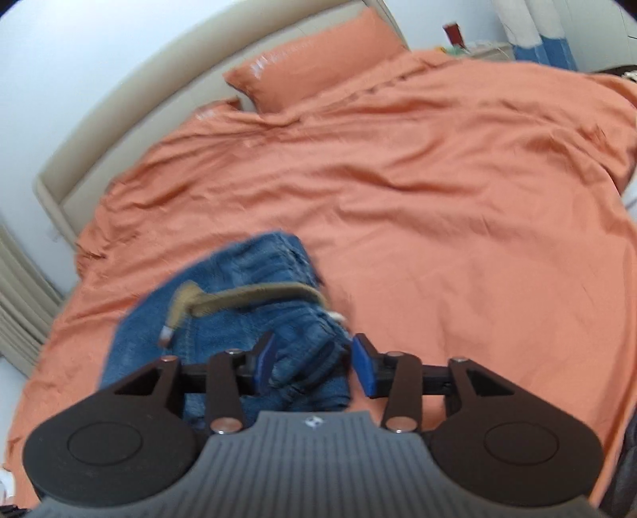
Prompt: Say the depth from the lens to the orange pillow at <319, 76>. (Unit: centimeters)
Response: 84.9 cm or so.

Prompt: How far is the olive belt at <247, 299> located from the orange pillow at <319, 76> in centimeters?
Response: My estimate is 92.1 cm.

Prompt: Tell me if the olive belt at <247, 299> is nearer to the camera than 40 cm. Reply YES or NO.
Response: YES

